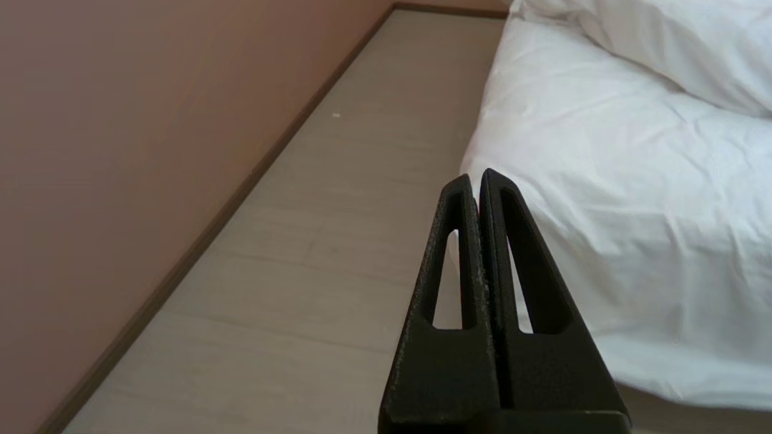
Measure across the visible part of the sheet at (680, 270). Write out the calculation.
Physical span ~ 40.9 cm
Endpoints: (634, 386), (743, 115)
Span in the image = sqrt((743 - 634)**2 + (386 - 115)**2) = 292 px
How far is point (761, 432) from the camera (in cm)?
82.7
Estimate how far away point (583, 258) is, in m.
0.582
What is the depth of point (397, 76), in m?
1.897
